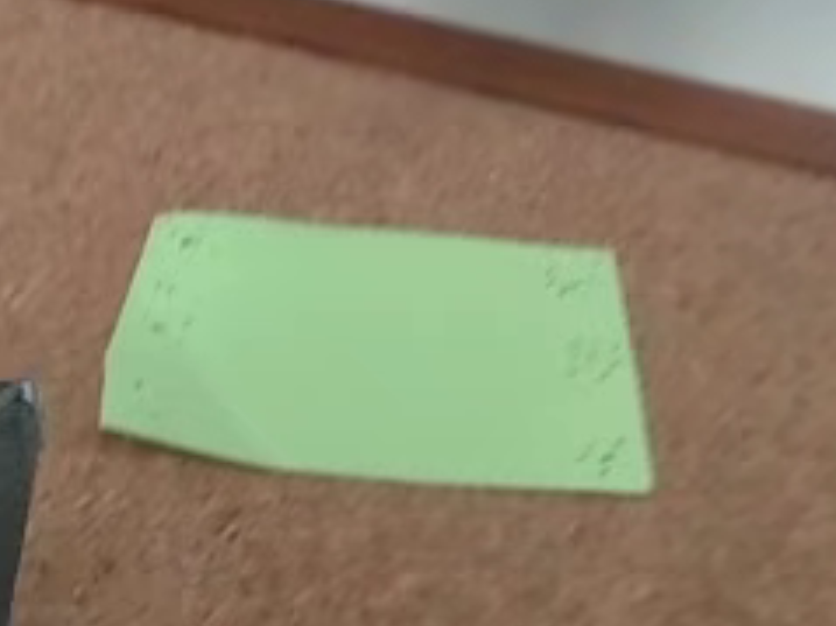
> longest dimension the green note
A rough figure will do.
76 millimetres
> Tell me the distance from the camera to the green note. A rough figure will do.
201 millimetres
